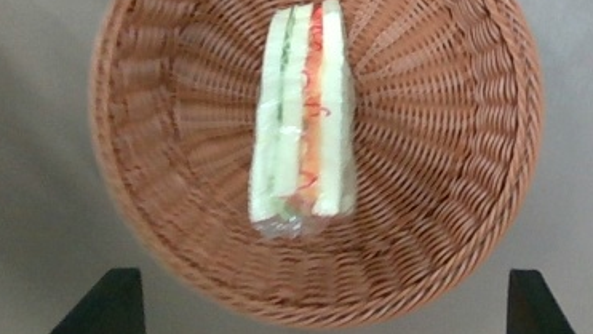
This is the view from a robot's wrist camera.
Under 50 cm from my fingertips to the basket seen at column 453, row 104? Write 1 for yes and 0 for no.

1

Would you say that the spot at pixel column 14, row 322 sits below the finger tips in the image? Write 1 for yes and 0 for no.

1

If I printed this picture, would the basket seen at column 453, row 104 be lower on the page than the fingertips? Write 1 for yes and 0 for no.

0

